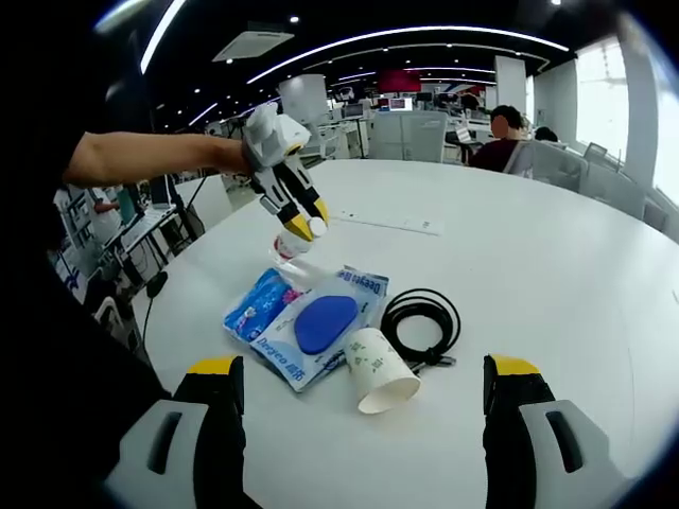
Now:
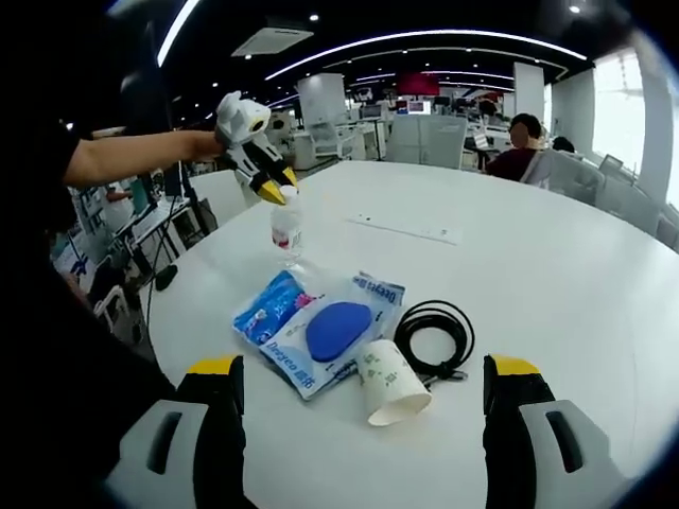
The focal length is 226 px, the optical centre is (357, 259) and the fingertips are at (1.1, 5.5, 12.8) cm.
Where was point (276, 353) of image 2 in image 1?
[266, 348]
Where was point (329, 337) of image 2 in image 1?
[317, 330]
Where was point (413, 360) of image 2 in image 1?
[400, 347]
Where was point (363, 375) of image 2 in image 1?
[351, 363]
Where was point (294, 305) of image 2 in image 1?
[282, 301]
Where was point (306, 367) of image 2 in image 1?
[296, 360]
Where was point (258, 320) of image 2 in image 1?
[247, 318]
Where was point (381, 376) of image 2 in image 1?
[367, 362]
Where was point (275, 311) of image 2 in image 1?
[263, 308]
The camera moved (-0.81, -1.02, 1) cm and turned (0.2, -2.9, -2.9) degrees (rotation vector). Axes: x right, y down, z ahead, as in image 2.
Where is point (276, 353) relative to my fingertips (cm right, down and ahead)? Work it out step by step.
In image 1: (266, 348)
Lens distortion: too large to triangulate
Estimated depth ≈ 28.0 cm
Right of the camera ≈ -11.2 cm
Down from the camera ≈ 13.2 cm
Offset = (right, down, depth) − fingertips = (-11.2, 13.2, 28.0) − (1.1, 5.5, 12.8) = (-12.3, 7.7, 15.2) cm
Between the fingers? no
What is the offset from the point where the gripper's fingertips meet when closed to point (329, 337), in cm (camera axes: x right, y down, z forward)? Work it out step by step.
In image 1: (317, 330)
Lens distortion: small
With the camera's turn undone = (317, 330) rotated by (-0.2, 2.9, 2.9) degrees = (325, 328)
Parallax in y = 328 − 337 = -9 px, too small to triangulate
Estimated depth ≈ 30.7 cm
Right of the camera ≈ -4.0 cm
Down from the camera ≈ 11.2 cm
Offset = (right, down, depth) − fingertips = (-4.0, 11.2, 30.7) − (1.1, 5.5, 12.8) = (-5.1, 5.7, 17.9) cm
Between the fingers? no
